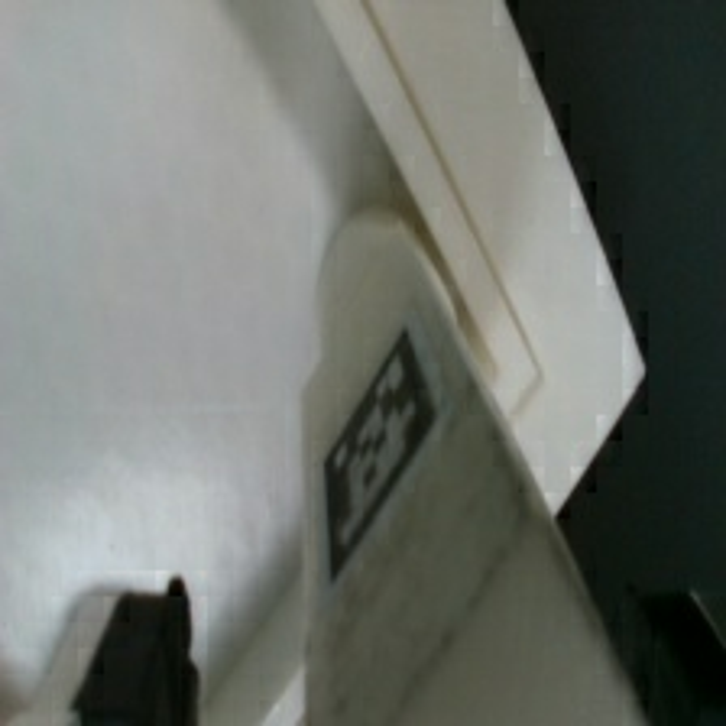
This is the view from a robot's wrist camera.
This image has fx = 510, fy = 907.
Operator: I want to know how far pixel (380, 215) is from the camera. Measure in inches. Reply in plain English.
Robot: From the viewpoint of this photo, pixel (380, 215) is 5.2 inches away.
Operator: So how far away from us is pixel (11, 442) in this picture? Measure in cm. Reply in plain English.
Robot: The distance from the camera to pixel (11, 442) is 13.3 centimetres.
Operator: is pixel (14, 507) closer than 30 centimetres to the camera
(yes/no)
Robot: Yes
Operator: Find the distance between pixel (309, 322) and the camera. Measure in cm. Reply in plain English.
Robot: The camera sees pixel (309, 322) at a depth of 14.0 centimetres.
